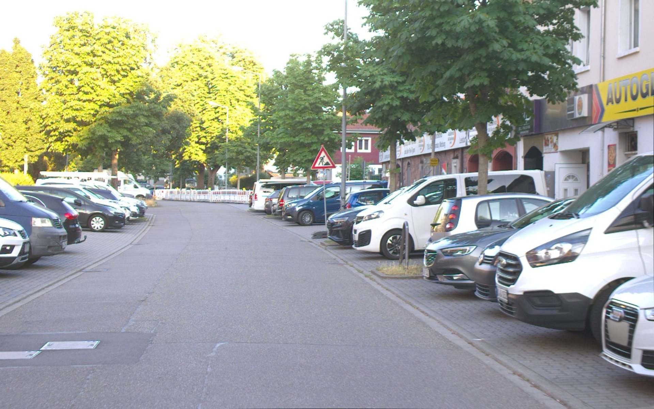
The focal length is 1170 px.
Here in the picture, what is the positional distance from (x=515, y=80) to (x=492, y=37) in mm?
1283

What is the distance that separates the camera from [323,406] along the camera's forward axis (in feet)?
28.3

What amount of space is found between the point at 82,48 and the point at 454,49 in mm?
34974

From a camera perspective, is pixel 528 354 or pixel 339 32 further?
pixel 339 32

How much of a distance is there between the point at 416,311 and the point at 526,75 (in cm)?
555

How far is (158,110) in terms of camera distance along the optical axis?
5456cm

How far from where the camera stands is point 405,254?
26.2m

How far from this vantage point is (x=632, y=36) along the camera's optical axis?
93.6ft

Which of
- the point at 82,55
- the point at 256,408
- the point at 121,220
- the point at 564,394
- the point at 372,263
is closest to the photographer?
the point at 256,408

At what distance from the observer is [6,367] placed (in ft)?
34.7

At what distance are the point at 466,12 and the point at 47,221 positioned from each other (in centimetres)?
884

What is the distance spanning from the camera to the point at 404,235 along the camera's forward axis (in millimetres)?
26321

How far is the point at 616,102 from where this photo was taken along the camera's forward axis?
2896 cm

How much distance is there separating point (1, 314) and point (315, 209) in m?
33.8

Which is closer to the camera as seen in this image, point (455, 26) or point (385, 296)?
point (385, 296)

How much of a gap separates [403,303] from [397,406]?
8.76 m

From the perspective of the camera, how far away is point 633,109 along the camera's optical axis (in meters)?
27.6

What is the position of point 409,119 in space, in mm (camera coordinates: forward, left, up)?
(32250, -2338, 2208)

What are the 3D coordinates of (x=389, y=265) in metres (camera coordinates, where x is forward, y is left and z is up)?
(25.69, -1.42, -1.42)

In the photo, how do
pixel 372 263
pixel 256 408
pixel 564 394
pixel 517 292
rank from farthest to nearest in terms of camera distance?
pixel 372 263, pixel 517 292, pixel 564 394, pixel 256 408

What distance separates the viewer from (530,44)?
20412 mm

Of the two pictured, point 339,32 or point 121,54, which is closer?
point 339,32

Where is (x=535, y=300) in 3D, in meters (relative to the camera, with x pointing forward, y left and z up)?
(11.23, -2.03, -0.95)
